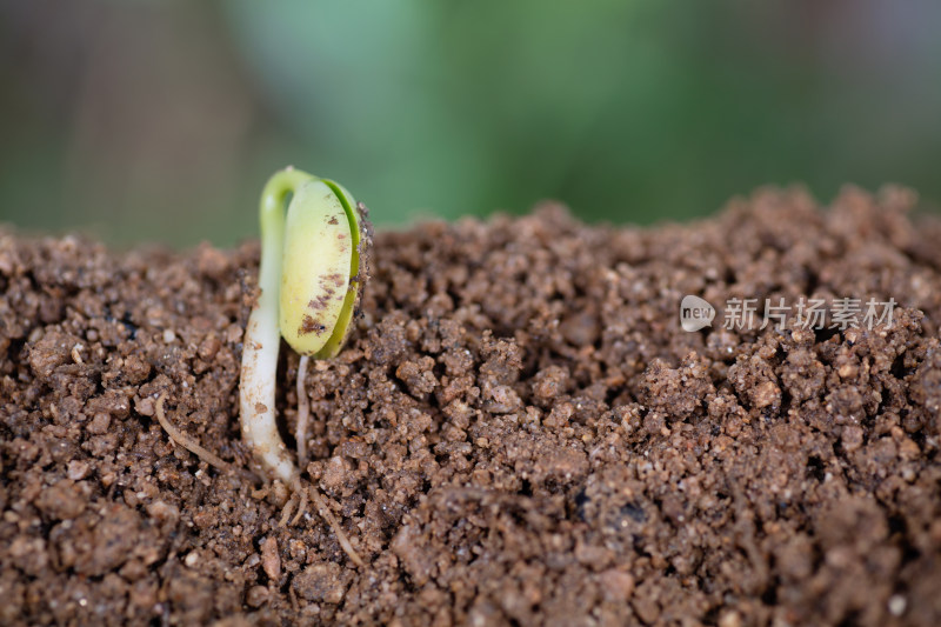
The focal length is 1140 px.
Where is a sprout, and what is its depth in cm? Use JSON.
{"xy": [297, 300], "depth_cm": 11.1}
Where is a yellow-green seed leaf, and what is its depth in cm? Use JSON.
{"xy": [319, 269], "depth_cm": 11.0}
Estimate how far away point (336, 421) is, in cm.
11.7
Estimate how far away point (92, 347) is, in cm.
11.7
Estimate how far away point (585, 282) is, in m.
0.132
